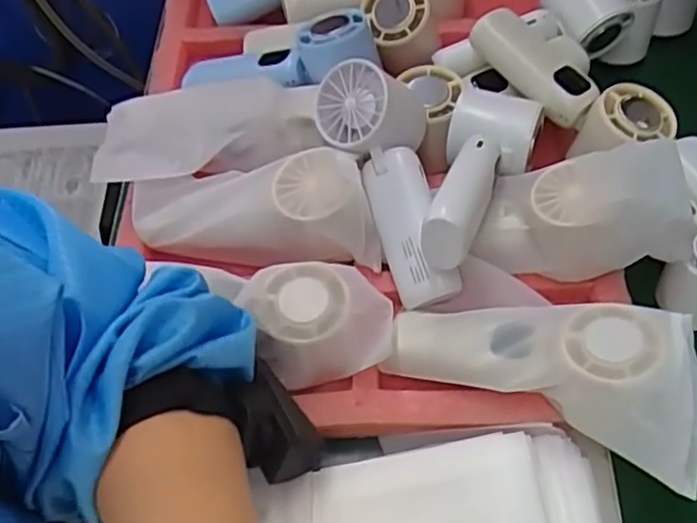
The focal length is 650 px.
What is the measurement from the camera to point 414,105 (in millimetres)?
445

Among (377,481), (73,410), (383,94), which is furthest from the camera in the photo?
(383,94)

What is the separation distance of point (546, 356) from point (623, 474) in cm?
19.1

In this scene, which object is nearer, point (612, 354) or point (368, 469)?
point (612, 354)

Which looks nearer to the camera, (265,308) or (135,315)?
(135,315)

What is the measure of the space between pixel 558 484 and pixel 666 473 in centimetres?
7.6

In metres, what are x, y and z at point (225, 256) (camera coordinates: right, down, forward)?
(-0.081, -0.002, 0.450)

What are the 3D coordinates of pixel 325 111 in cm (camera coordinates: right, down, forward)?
(-1.3, -9.4, 42.6)

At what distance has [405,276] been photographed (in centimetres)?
40.9

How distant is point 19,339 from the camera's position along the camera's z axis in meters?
0.238

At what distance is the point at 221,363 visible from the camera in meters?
0.323

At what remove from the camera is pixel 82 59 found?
94.0 centimetres

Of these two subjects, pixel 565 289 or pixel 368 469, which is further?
pixel 565 289

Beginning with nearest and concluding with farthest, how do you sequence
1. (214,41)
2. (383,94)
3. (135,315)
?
(135,315), (383,94), (214,41)

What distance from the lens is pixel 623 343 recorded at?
12.72 inches

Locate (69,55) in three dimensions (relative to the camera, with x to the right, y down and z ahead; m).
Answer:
(-0.371, -0.274, 0.948)

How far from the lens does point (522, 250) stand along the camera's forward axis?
405mm

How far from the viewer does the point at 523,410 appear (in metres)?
0.367

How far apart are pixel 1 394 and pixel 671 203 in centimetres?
33.0

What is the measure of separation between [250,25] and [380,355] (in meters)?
0.331

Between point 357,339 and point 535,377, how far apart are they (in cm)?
10.0

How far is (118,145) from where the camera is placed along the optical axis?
46.6cm

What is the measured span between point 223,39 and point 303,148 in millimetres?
179
